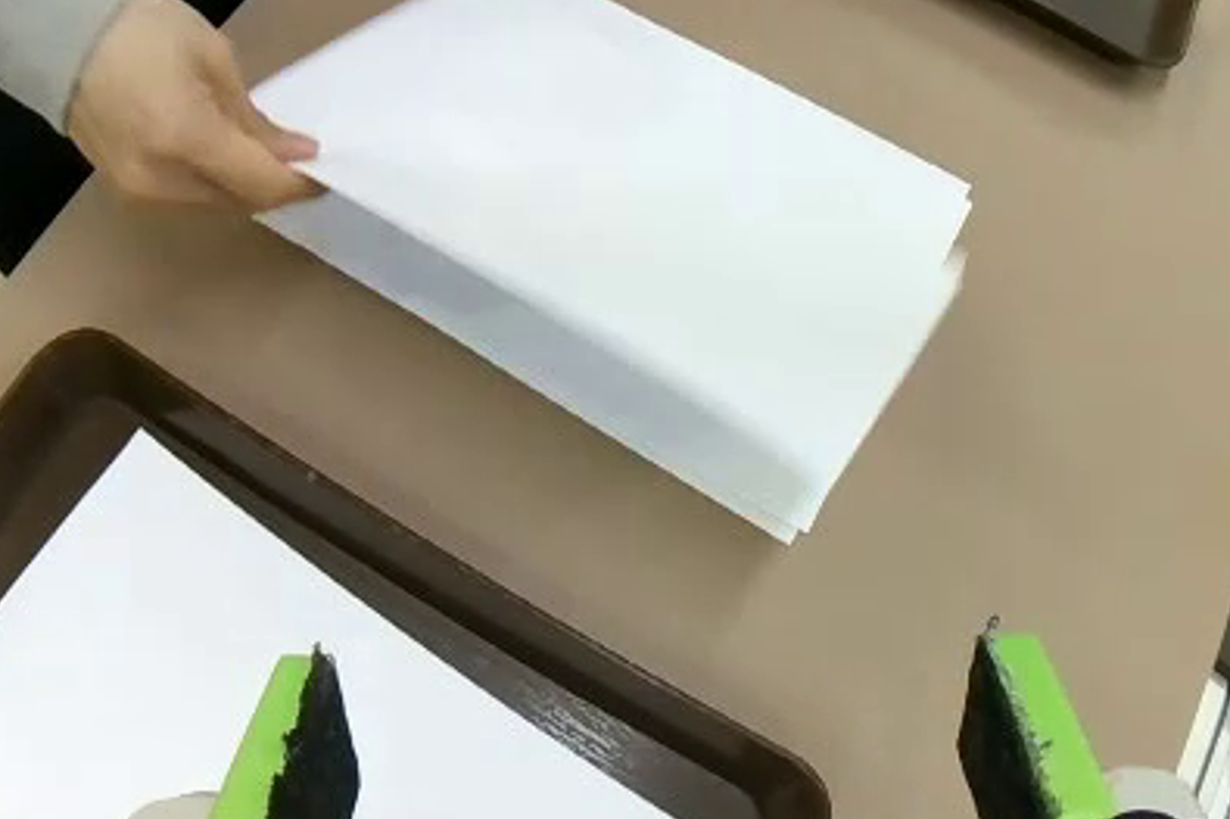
the paper seen at x=736, y=250 max extent: 32.4 centimetres
viewer distance to the paper seen at x=736, y=250: 53.6 centimetres
